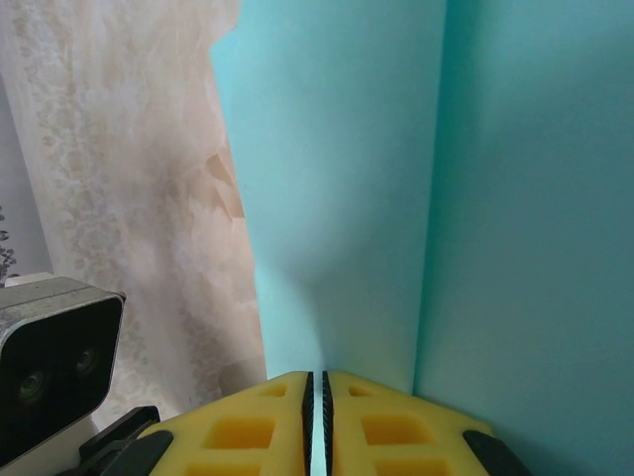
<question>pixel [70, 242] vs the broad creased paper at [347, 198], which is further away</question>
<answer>Pixel [70, 242].</answer>
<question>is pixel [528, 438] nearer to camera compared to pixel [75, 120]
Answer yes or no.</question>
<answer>Yes.</answer>
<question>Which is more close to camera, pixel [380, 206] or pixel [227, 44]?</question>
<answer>Pixel [380, 206].</answer>
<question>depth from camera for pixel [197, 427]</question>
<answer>0.065 metres.</answer>
